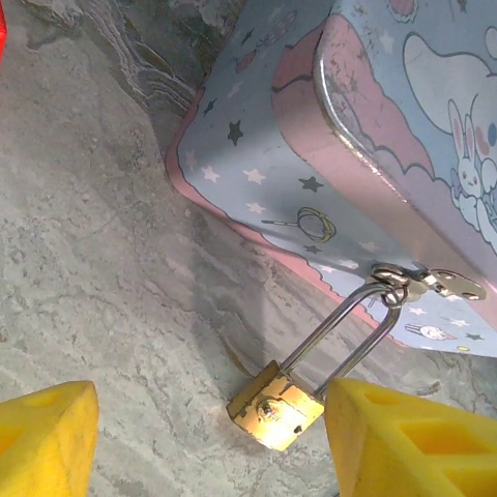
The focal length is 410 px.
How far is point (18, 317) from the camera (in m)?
0.12
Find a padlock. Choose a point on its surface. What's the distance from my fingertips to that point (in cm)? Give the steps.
Where the fingertips would meet: pixel (209, 402), depth ≈ 9.3 cm
Padlock: pixel (275, 408), depth ≈ 14.2 cm
Forward = object depth − fingertip depth = 14.2 − 9.3 = 4.9 cm
Right of the fingertips ≈ 2.4 cm
Down from the fingertips ≈ 2.1 cm
Straight-line distance = √(forward² + right² + down²) = √(4.9² + 2.4² + 2.1²) = 5.8 cm
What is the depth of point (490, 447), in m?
0.06
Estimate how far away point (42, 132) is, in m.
0.12
